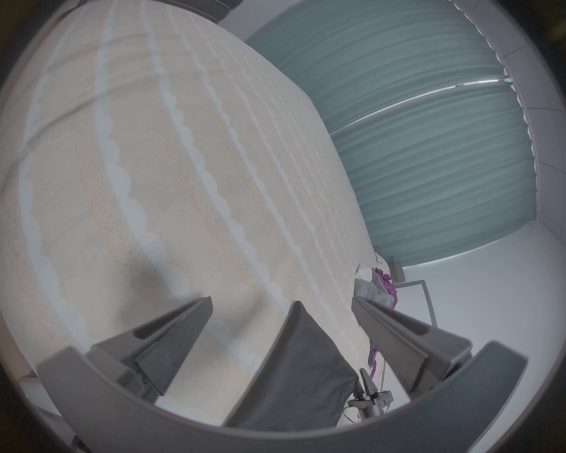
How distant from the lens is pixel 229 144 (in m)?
0.177

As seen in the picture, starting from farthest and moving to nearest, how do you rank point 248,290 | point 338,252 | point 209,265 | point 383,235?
point 383,235
point 338,252
point 248,290
point 209,265

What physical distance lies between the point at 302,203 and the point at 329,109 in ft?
4.812

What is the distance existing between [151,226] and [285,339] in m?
0.176

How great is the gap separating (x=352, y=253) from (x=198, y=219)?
1.778 ft

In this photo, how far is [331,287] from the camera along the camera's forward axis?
307 millimetres

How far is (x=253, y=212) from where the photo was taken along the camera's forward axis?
7.17 inches

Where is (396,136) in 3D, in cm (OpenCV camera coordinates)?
(101.8, -80.8, 104.9)

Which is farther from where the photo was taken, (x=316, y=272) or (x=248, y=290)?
(x=316, y=272)

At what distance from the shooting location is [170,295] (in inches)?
3.53

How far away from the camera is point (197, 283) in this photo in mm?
109

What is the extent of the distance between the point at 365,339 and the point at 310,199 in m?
0.573

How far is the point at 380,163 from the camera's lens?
122.5cm

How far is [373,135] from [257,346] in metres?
1.634

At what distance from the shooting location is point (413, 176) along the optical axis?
3.674 feet

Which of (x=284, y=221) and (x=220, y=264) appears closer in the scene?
(x=220, y=264)

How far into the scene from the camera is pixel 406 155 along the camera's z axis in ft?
3.534

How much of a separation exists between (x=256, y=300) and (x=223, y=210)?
0.327 feet

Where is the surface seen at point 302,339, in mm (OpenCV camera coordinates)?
(25, 143, 167)

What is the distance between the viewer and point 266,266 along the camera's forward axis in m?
0.176

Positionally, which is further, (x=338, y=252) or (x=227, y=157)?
(x=338, y=252)

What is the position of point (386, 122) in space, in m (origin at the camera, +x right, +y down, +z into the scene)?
(0.922, -0.932, 1.037)

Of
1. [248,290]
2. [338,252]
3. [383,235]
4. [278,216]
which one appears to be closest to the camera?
[248,290]
